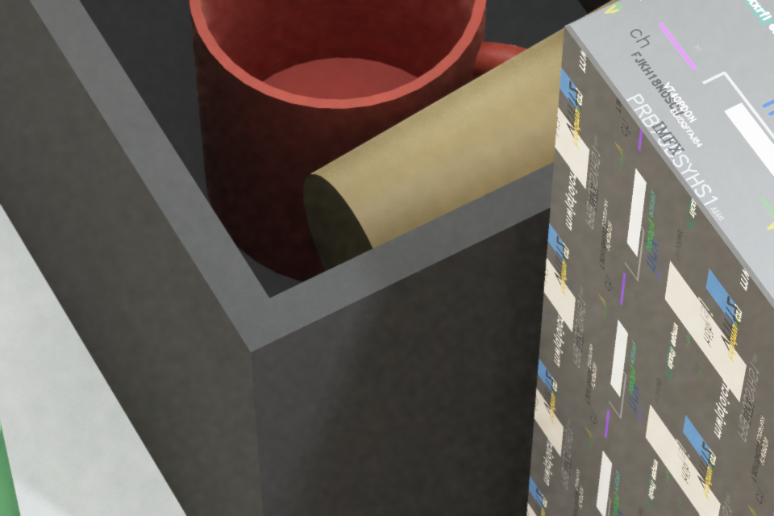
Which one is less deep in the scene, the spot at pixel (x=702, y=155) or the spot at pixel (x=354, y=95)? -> the spot at pixel (x=702, y=155)
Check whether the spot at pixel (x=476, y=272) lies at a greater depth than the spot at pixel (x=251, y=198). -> no
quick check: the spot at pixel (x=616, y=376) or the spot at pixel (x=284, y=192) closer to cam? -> the spot at pixel (x=616, y=376)
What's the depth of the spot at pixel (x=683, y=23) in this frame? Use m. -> 0.653 m
